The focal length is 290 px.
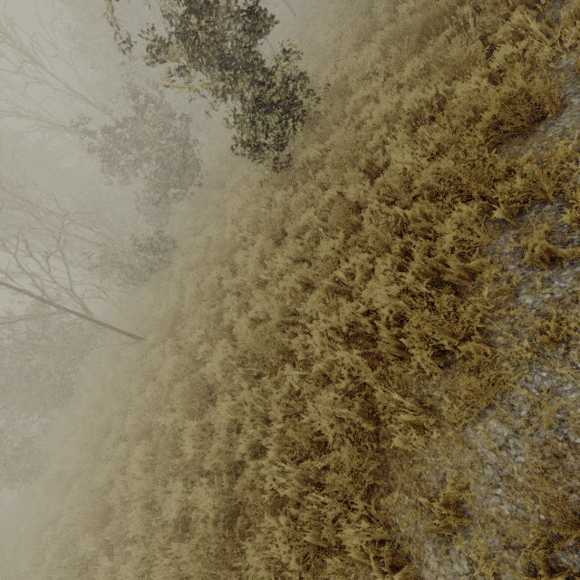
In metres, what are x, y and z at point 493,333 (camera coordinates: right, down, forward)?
(1.94, 0.42, 2.76)

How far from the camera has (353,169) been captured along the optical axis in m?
5.53

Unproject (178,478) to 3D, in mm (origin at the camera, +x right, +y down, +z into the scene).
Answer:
(-2032, 3459, 5309)

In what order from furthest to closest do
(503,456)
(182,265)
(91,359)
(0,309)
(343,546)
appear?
(0,309) > (91,359) > (182,265) > (343,546) > (503,456)

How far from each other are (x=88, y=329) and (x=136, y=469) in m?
12.5

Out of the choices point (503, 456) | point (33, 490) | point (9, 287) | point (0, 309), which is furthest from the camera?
point (0, 309)

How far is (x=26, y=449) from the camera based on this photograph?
12.8m

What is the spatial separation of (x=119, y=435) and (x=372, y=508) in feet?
27.8

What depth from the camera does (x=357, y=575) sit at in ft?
9.10

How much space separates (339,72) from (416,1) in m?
2.29

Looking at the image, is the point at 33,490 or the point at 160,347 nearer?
the point at 160,347

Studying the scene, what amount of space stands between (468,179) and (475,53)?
2.84m

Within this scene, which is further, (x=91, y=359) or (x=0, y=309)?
(x=0, y=309)

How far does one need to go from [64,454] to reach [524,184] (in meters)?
16.5

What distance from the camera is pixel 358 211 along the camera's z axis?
5.43 meters

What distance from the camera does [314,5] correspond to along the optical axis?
15867 mm

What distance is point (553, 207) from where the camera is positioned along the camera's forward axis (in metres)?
2.87

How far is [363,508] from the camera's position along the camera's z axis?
108 inches

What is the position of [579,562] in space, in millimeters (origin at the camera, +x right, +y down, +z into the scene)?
(1816, 1708, 1819)

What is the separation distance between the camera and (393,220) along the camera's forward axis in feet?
13.7

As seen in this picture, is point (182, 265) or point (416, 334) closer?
point (416, 334)

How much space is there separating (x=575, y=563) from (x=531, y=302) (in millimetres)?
1849

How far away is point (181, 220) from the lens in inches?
666
